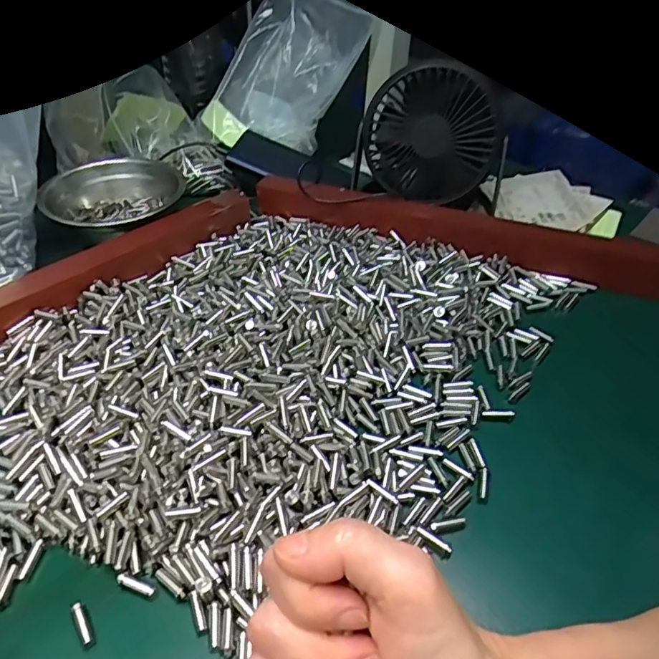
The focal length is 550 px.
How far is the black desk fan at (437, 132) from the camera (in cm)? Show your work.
Opposite edges: (356, 142), (503, 142)
Real size ≈ 13.6 cm
Size in the image = 503 - 356 = 147 px
Distance = focal length · real size / size in the image = 550 · 13.6 / 147 = 50.9 cm
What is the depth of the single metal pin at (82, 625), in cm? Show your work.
Opposite edges: (75, 602), (90, 646)
Real size ≈ 2.2 cm
Size in the image = √((90 - 75)² + (646 - 602)²) = 46 px
Distance = focal length · real size / size in the image = 550 · 2.2 / 46 = 26.3 cm
